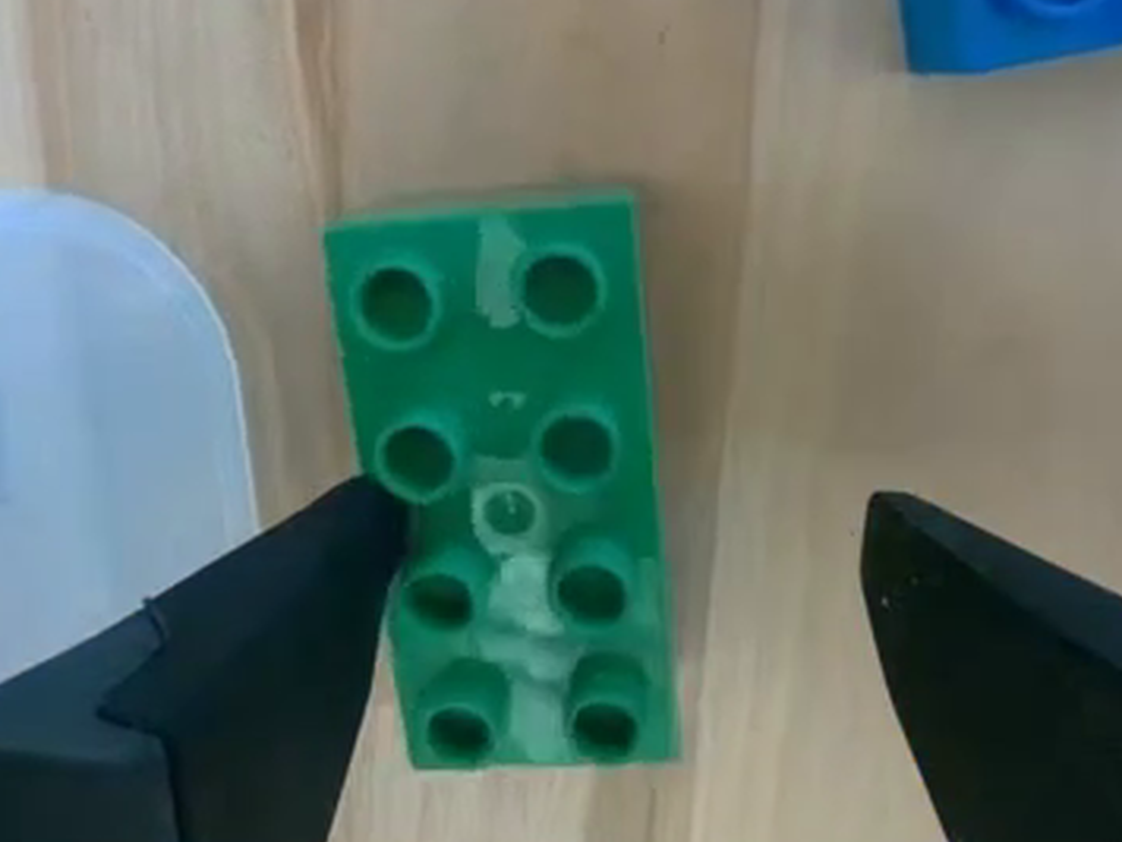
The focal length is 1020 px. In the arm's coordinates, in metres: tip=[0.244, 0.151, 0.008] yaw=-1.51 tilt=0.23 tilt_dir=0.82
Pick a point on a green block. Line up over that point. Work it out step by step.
Green block: at (502, 521)
Where the gripper would land: (630, 534)
Gap right in the image ≈ -0.013 m
Gap up in the image ≈ 0.002 m
Image right, in the arm's axes = (cos(yaw), sin(yaw)) = (cos(-1.51), sin(-1.51)) = (0.061, -0.998)
Image up, in the arm's axes = (-sin(yaw), cos(yaw)) = (0.998, 0.061)
Move = gap right × image right + gap up × image up = -0.013 × (0.061, -0.998) + 0.002 × (0.998, 0.061) = (0.001, 0.013) m
New position = tip + move = (0.244, 0.151) + (0.001, 0.013) = (0.245, 0.164) m
Length of the move = √(0.001² + 0.013²) = 0.013 m
Already lined up (within 0.02 m)? 0.013 < 0.02, so yes
